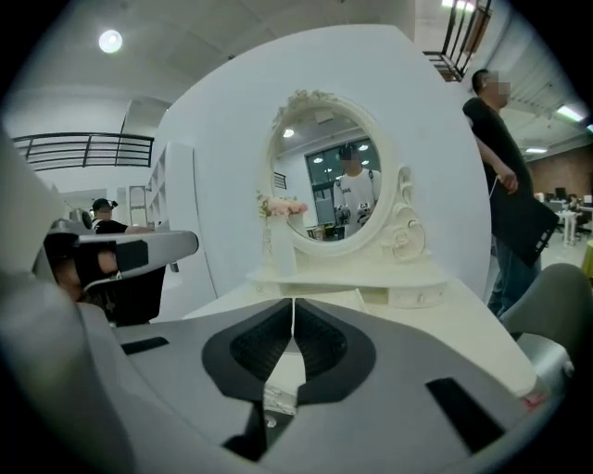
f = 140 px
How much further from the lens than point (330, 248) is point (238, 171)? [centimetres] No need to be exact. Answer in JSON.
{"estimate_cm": 19}

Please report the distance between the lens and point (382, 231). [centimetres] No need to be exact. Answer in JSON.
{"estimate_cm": 41}

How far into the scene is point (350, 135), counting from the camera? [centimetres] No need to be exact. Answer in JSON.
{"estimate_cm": 45}

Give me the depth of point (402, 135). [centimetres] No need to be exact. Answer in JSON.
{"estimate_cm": 34}

